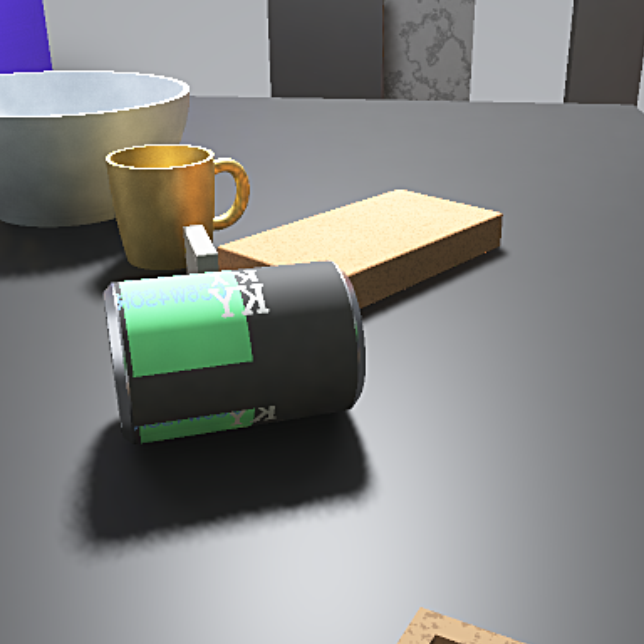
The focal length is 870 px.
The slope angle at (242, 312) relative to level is 40°.
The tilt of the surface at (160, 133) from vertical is 17°.
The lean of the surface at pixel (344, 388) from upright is 16°.
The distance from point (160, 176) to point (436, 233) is 0.190m.
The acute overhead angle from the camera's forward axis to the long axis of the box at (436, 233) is 44°.
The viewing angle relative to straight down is 66°.
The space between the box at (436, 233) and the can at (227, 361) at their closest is 0.061m.
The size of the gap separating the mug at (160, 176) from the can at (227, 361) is 0.172m.
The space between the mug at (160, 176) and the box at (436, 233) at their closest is 0.035m.
